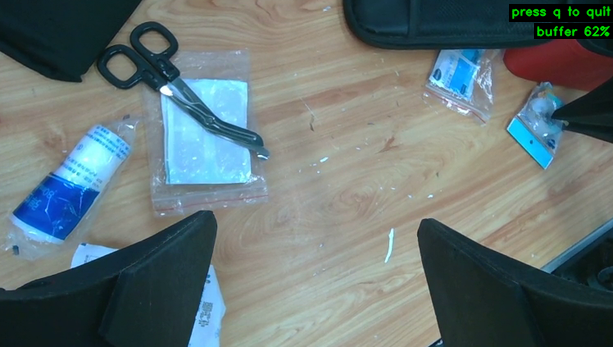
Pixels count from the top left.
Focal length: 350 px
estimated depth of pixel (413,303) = 13.6 inches
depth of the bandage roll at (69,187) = 9.1 inches
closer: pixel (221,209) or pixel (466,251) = pixel (466,251)
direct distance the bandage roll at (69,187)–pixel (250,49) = 7.1 inches
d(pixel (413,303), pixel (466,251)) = 10.8 inches
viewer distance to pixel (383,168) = 13.9 inches
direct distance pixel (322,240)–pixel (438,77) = 8.7 inches
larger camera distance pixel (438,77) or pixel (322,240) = pixel (438,77)
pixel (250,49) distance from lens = 12.6 inches
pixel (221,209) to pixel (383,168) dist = 6.4 inches
